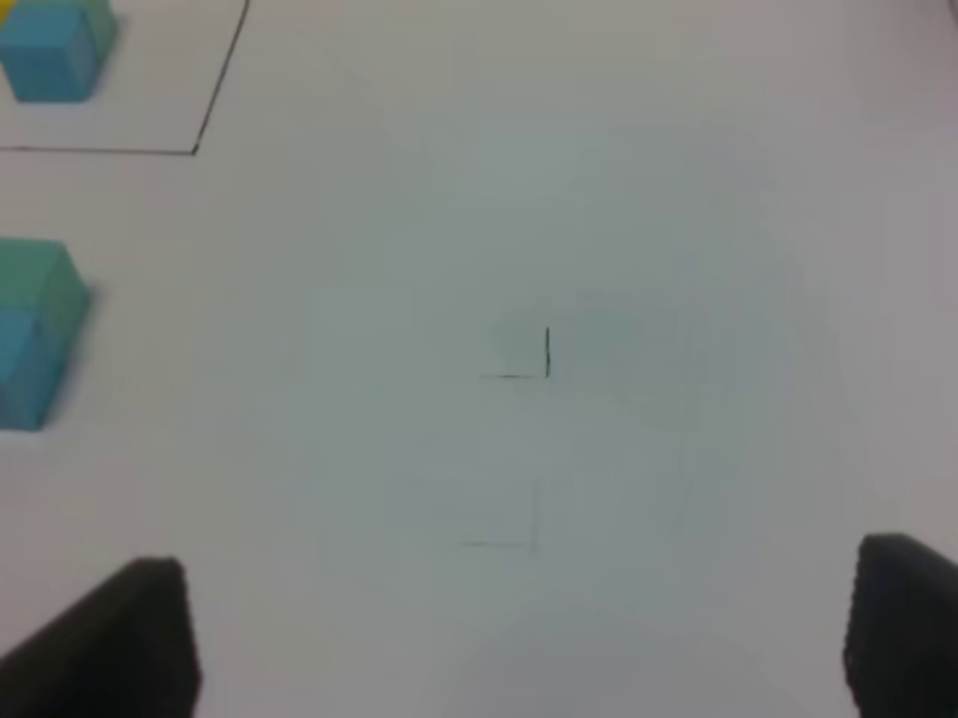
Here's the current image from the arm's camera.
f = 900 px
| gap fingertips the unframed teal-green cube at (38, 284) | 36 cm. |
